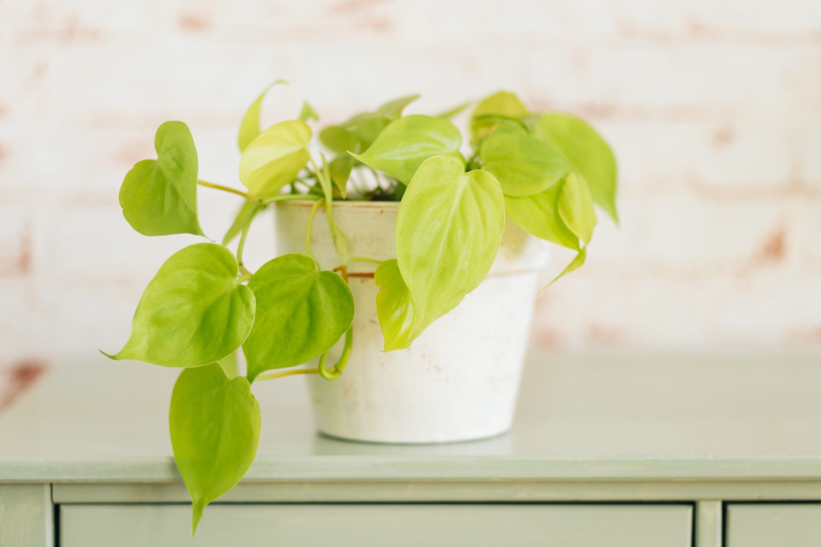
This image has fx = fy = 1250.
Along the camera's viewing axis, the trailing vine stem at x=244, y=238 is 27 inches out.
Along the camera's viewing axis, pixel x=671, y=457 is 27 inches out.
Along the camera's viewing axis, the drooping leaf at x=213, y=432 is 26 inches out.
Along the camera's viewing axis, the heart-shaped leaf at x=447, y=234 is 25 inches out.
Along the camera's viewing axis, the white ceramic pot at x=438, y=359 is 28 inches out.
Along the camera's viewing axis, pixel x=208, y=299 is 25 inches out.
